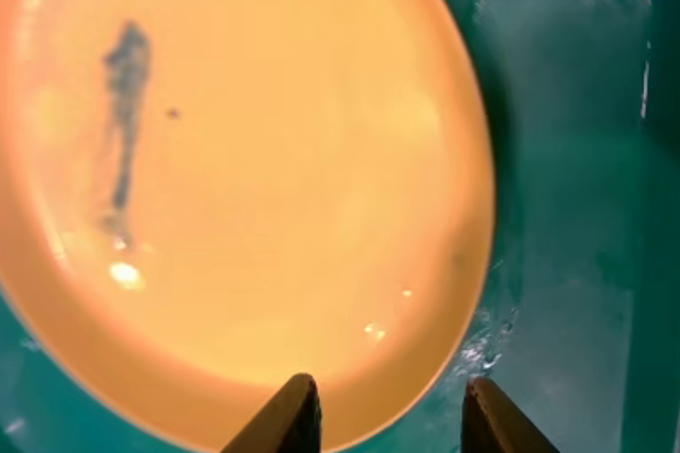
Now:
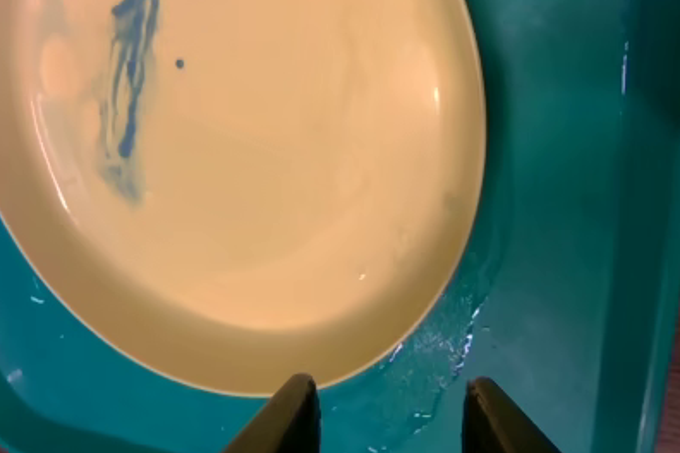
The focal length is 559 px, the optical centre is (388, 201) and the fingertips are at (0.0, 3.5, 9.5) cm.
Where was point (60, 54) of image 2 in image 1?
[51, 103]
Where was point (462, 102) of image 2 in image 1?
[468, 155]
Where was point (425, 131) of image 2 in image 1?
[429, 183]
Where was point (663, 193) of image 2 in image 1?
out of view
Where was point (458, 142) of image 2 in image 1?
[464, 196]
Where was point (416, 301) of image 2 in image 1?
[425, 361]
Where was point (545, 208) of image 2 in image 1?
[559, 263]
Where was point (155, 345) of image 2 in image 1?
[154, 402]
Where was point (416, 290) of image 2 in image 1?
[425, 347]
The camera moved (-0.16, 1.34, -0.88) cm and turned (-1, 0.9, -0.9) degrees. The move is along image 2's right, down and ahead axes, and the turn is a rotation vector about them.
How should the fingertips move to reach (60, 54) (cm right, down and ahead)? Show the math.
Match in image 1: (51, 103)
Lens distortion: small
With the camera's turn undone = (51, 103) rotated by (1, -0.9, 0.9) degrees = (39, 86)
Disparity in y = 86 − 54 = 32 px
Pixels from centre = 86 − 201 = -115 px
Depth = (focal length × move down − pixels from centre × move ahead) ÷ disparity = (559 × 1.34 − (-115) × (-0.88)) ÷ 32 = (749.06 − 101.2) ÷ 32 = 647.86 ÷ 32 = 20.2 cm
Right of the camera ≈ -12.0 cm
Down from the camera ≈ -5.4 cm
From the fingertips = (right, down, depth) − fingertips = (-12.0, -5.4, 20.2) − (0.0, 3.5, 9.5) = (-12.0, -8.9, 10.7) cm
If I closed now, would that point be between the fingertips? no
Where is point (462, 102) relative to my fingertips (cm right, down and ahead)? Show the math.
Match in image 1: (468, 155)
Lens distortion: small
With the camera's turn undone = (468, 155) rotated by (1, -0.9, 0.9) degrees = (460, 146)
Disparity in y = 146 − 102 = 44 px
Pixels from centre = 146 − 201 = -55 px
Depth = (focal length × move down − pixels from centre × move ahead) ÷ disparity = (559 × 1.34 − (-55) × (-0.88)) ÷ 44 = (749.06 − 48.4) ÷ 44 = 700.66 ÷ 44 = 15.9 cm
Right of the camera = (x − centre x) × depth ÷ focal length = (462 − 388) × 15.9 ÷ 559 = 2.1 cm
Down from the camera = (y − centre y) × depth ÷ focal length = (102 − 201) × 15.9 ÷ 559 = -2.8 cm
From the fingertips = (right, down, depth) − fingertips = (2.1, -2.8, 15.9) − (0.0, 3.5, 9.5) = (2.1, -6.3, 6.4) cm
If I closed now, would that point be between the fingertips? no
